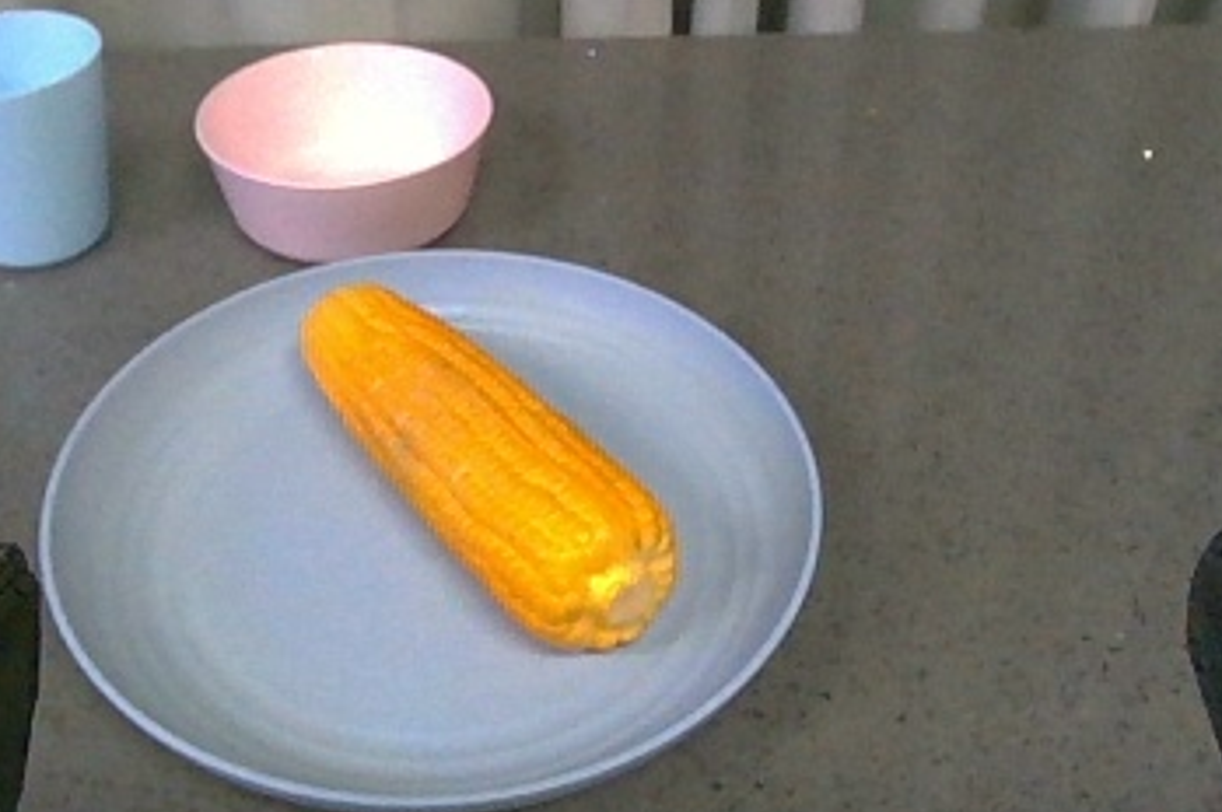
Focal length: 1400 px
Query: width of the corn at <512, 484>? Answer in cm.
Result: Around 4.8 cm across.
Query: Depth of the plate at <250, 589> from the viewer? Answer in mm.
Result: Approximately 403 mm.
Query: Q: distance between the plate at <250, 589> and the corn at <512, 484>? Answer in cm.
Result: Somewhere around 8.6 cm.
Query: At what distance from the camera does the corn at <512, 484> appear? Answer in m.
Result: I'd say 0.380 m.
